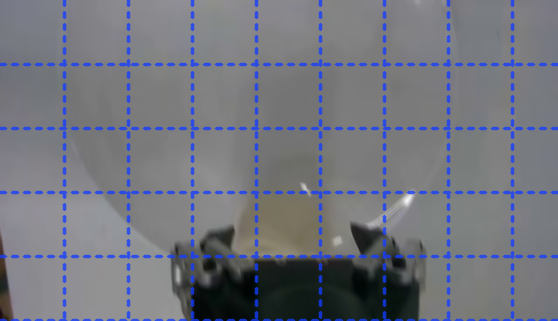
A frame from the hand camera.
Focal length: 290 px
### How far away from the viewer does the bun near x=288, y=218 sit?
27.0 cm

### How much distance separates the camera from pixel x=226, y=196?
25.5 cm

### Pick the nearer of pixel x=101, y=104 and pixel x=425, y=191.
pixel x=101, y=104

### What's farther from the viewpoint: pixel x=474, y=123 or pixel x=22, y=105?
pixel x=474, y=123

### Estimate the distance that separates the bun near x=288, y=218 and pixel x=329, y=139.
8.3 cm

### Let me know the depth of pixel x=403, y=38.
23.7 cm

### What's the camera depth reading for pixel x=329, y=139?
25.4 cm

